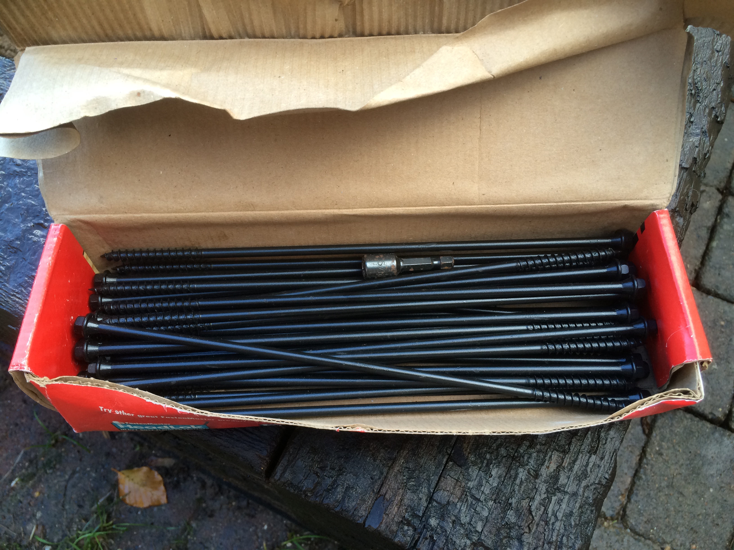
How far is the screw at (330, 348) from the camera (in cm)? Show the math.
Edge pixels: (74, 355), (630, 331)
True span ≈ 26.0 cm
Span in the image = sqrt((630 - 74)^2 + (355 - 331)^2) = 557 px
Focal length ≈ 610 px
Distance = focal length * true span / span in the image = 610 * 26.0 / 557 = 28.5 cm
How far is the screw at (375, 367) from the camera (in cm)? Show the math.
Edge pixels: (76, 324), (617, 406)
True span ≈ 24.8 cm
Span in the image = sqrt((617 - 76)^2 + (406 - 324)^2) = 547 px
Distance = focal length * true span / span in the image = 610 * 24.8 / 547 = 27.7 cm
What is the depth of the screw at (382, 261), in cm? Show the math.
Edge pixels: (118, 274), (605, 258)
True span ≈ 24.4 cm
Span in the image = sqrt((605 - 118)^2 + (274 - 258)^2) = 487 px
Distance = focal length * true span / span in the image = 610 * 24.4 / 487 = 30.6 cm
